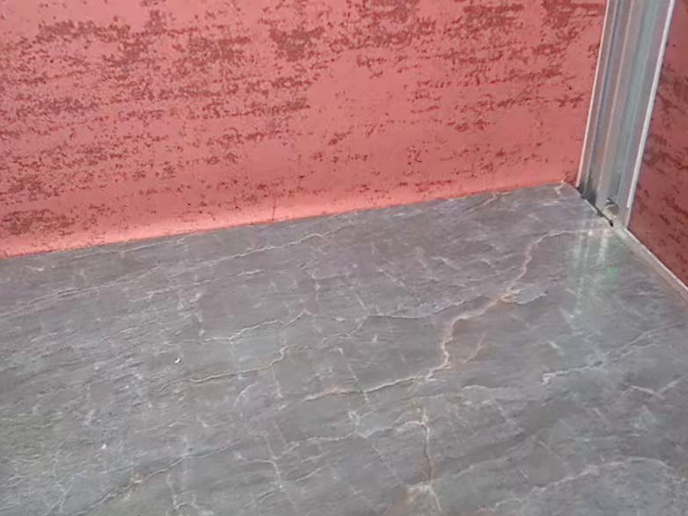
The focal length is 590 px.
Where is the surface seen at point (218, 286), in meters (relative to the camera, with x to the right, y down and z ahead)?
(-0.083, 0.019, 0.388)

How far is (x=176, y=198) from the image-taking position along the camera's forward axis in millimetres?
473

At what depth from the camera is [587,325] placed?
0.328m

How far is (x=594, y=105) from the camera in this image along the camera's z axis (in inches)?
18.98

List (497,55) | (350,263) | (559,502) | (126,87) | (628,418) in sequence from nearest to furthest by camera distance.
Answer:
1. (559,502)
2. (628,418)
3. (350,263)
4. (126,87)
5. (497,55)

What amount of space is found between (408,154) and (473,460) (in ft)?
0.911

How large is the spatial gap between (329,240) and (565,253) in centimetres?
16.0

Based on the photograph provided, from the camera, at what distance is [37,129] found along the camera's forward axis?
1.417 ft

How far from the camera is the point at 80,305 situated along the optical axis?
38.2 cm

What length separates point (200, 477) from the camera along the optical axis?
0.262m

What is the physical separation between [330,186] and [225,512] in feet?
0.951

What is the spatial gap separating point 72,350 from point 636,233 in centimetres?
43.4

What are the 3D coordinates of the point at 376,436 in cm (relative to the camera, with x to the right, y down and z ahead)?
(1.5, 8.0, 27.5)

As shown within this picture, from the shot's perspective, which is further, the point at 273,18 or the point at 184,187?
the point at 184,187

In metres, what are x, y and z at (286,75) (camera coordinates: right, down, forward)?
(-0.042, -0.122, 0.439)

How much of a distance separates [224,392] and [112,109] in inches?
9.09

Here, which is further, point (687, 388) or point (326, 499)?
point (687, 388)

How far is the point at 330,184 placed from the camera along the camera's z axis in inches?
19.15

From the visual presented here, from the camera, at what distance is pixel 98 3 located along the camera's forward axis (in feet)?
1.309

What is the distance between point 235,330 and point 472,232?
0.588ft

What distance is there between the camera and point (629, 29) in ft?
1.455

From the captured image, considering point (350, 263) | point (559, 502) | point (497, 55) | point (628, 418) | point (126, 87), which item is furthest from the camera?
point (497, 55)

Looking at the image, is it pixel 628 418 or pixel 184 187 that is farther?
pixel 184 187
